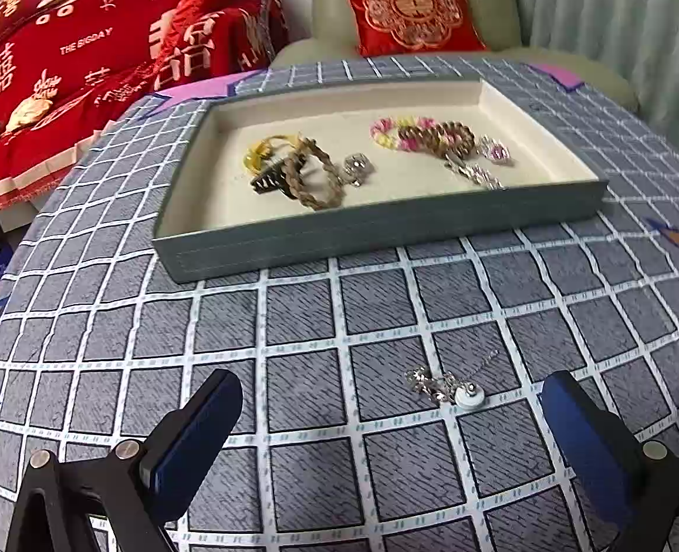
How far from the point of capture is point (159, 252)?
0.181 meters

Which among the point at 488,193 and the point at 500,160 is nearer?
the point at 488,193

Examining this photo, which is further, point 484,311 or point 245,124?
point 245,124

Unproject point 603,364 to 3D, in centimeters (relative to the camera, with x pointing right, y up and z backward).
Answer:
(12.9, -4.5, -14.0)

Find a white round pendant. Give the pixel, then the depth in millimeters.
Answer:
(470, 398), 141 millimeters

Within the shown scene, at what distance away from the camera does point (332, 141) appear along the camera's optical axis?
295 mm

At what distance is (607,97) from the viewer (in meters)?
0.403

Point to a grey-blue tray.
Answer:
(388, 219)

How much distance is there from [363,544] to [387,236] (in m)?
0.151

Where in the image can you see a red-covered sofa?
(94, 42)

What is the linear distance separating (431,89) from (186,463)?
37.3cm

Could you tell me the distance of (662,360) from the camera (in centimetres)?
13.3

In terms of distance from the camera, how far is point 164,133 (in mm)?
365

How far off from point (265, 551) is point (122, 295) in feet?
0.548

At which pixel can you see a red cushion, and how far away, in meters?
[411,8], 0.854 meters

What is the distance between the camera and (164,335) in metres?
0.176

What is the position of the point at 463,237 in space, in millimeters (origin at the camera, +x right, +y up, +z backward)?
(74, 23, -208)

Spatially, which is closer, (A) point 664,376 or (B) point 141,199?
(A) point 664,376

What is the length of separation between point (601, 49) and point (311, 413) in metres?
1.296

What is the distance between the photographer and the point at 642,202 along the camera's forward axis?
22.4cm

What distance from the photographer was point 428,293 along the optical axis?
182 millimetres
